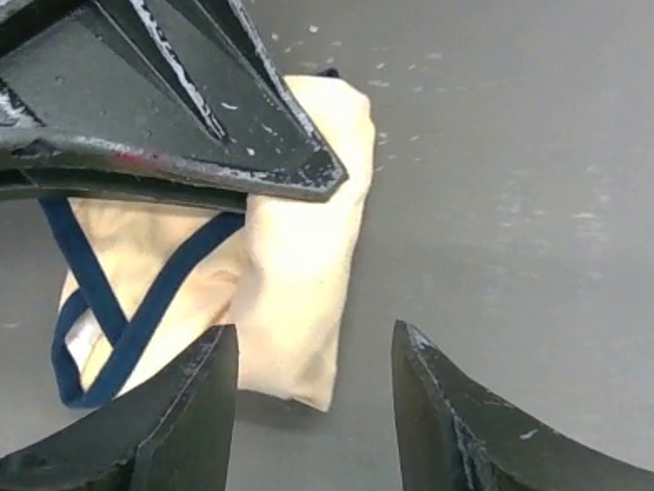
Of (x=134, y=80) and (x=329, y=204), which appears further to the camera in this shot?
(x=329, y=204)

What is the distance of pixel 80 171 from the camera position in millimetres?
164

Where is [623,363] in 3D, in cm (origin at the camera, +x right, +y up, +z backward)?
(8.3, -3.3, -18.4)

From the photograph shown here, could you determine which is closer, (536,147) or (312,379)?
(312,379)

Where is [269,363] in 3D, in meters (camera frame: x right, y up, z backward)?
(-0.016, -0.032, -0.175)

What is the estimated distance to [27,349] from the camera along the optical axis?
22.1cm

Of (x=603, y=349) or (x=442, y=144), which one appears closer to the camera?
(x=603, y=349)

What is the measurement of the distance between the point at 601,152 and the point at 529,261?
0.131 ft

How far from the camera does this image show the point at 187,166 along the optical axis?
0.153 meters

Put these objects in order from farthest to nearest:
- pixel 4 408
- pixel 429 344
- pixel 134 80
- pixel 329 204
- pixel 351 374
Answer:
pixel 4 408
pixel 351 374
pixel 329 204
pixel 134 80
pixel 429 344

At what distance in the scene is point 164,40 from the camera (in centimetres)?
15.0

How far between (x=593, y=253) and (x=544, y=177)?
27mm

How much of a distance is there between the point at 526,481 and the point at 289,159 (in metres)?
0.118

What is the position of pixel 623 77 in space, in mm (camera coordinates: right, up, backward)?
(91, 52, -203)

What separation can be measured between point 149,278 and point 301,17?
0.106m

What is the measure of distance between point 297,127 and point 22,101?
67mm

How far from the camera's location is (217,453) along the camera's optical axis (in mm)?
124

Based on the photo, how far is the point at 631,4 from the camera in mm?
208

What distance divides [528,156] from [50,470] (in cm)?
17.1

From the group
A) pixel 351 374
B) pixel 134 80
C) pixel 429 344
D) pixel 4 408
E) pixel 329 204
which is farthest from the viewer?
pixel 4 408

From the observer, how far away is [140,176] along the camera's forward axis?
171 mm

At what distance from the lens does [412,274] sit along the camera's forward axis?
0.661 ft

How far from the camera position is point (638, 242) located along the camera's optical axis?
0.625ft
